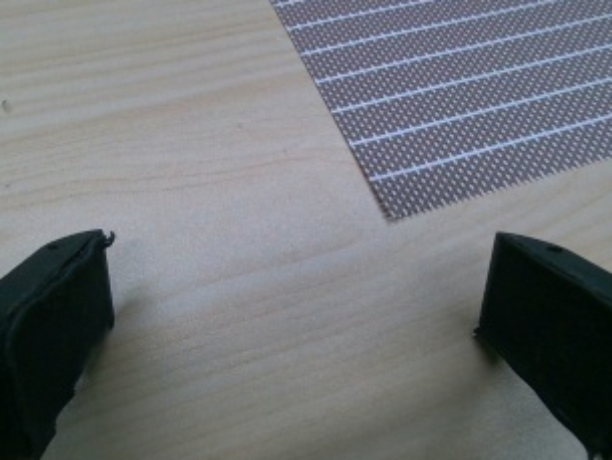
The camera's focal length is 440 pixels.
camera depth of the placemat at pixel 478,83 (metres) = 0.139
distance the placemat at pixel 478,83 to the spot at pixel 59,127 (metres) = 0.126
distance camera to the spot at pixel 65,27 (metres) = 0.138
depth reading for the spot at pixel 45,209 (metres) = 0.106
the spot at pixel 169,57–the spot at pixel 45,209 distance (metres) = 0.062
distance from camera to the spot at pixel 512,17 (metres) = 0.156
